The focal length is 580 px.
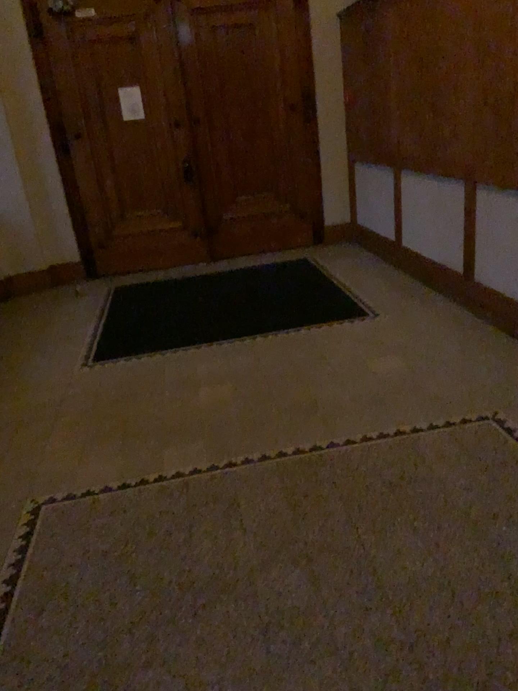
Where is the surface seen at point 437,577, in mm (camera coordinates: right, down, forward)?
(573, 766, 1844)

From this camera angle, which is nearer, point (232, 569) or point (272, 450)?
point (232, 569)

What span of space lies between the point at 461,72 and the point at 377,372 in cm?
195

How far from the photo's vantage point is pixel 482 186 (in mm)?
3633

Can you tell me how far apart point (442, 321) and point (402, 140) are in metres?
1.68

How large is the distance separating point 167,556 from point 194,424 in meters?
0.96

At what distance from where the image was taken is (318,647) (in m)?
1.65

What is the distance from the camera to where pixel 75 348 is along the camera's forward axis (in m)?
4.23

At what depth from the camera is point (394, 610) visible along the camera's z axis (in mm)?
1746

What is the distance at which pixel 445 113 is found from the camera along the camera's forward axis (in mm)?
3883

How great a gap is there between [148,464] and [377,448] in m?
1.05

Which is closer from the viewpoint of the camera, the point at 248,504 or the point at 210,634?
the point at 210,634

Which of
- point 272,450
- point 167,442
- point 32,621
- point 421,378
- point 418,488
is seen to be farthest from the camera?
point 421,378

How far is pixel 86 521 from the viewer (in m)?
2.32

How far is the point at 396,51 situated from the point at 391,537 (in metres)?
3.89

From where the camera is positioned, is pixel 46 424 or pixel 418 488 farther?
pixel 46 424

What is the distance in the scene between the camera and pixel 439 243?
14.2ft

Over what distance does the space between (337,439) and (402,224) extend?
2.82 meters

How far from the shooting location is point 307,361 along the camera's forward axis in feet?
11.5

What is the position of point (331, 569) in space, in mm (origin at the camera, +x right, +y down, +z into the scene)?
(247, 771, 1922)

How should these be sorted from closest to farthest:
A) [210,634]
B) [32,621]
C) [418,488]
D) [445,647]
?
[445,647], [210,634], [32,621], [418,488]

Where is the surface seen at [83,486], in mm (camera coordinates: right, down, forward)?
(-774, 658, 2566)

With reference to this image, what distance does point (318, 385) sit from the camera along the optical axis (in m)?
3.18
